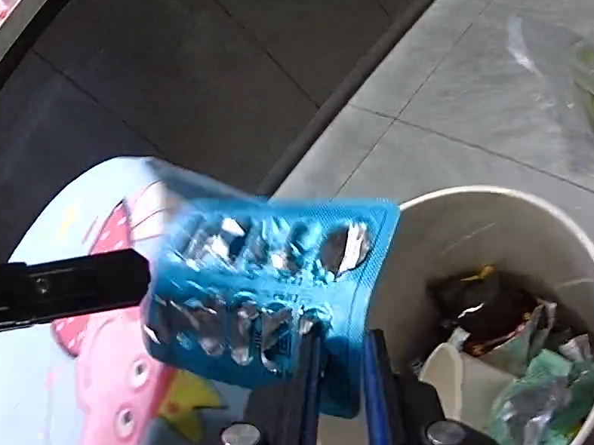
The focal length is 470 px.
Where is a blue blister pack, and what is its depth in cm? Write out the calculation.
Position in the image: (245, 273)
Endpoints: (246, 387), (284, 201)
Span in the image = √((284 − 246)² + (387 − 201)²) = 190 px
True span ≈ 6.4 cm
Depth = focal length × true span ÷ span in the image = 470 × 6.4 ÷ 190 = 15.8 cm
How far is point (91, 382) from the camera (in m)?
0.25
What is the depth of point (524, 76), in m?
0.93
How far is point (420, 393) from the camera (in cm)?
9.8
